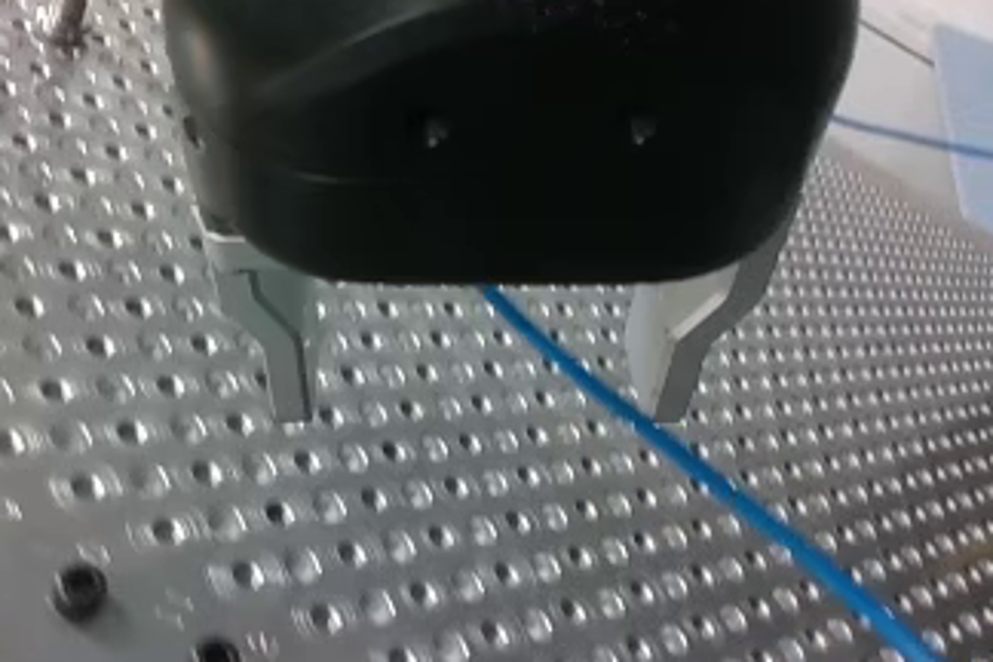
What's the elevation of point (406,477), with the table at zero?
0 mm
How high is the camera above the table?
171 mm
